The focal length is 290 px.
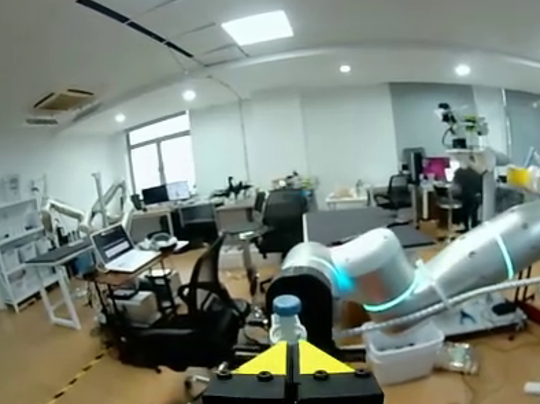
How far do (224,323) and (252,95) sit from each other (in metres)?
4.341

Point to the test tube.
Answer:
[287,321]

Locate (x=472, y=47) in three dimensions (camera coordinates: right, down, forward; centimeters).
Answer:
(248.5, -208.9, 266.2)

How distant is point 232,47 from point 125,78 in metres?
1.394

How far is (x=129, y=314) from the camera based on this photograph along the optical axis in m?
2.149

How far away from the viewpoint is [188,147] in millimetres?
5410

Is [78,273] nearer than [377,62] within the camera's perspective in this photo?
No

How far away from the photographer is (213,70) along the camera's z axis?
3.379 m

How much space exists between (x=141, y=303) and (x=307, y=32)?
3091 mm

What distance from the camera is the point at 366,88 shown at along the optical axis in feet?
14.989

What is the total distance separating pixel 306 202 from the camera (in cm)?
327.1

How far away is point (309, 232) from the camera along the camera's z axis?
1917 millimetres

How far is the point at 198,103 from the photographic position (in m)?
4.886

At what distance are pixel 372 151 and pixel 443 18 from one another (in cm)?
277.9

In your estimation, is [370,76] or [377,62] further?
[370,76]

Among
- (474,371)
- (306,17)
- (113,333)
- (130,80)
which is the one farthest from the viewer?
(130,80)

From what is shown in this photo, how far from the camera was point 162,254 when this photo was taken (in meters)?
1.907

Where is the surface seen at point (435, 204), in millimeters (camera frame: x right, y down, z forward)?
(2512, -10, 3950)
